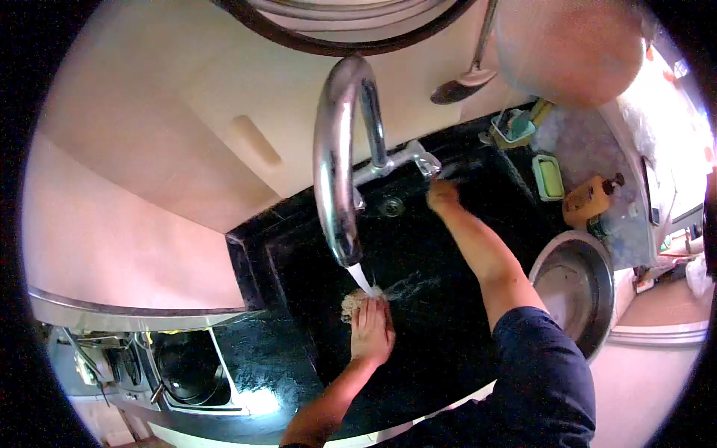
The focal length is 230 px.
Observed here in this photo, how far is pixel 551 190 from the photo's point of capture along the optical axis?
0.456m

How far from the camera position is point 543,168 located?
0.468m

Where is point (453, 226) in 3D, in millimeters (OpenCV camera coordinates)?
(166, 5, 448)

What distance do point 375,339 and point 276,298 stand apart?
24.8 cm

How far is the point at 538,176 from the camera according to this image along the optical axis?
47.1 centimetres

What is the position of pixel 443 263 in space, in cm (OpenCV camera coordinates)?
(18.3, 10.2, 56.5)

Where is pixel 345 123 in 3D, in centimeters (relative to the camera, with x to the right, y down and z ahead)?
(-1.6, -5.9, 12.4)

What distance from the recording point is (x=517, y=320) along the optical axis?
0.213 metres

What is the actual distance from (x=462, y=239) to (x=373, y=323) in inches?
10.62

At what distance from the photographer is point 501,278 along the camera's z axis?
29.6 cm

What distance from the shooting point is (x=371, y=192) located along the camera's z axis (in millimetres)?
667

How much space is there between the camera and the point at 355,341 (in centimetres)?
47.2

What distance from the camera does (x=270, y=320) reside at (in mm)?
474

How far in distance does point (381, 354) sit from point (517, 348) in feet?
1.026

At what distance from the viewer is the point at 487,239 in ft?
1.210
